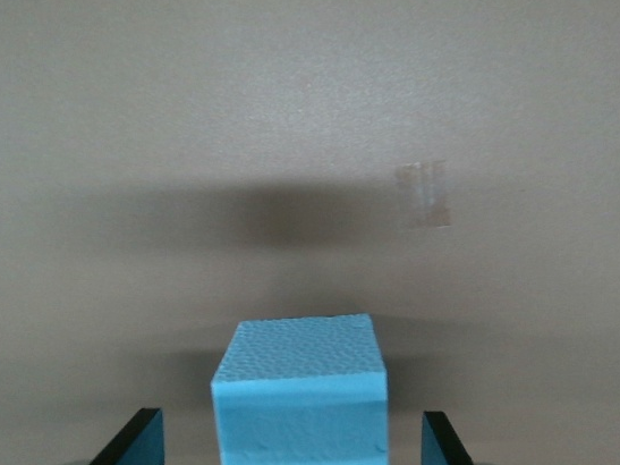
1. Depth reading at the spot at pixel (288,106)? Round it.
about 0.19 m
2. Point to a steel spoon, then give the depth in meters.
I don't see the steel spoon anywhere in the frame.
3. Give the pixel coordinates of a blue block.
(302,424)
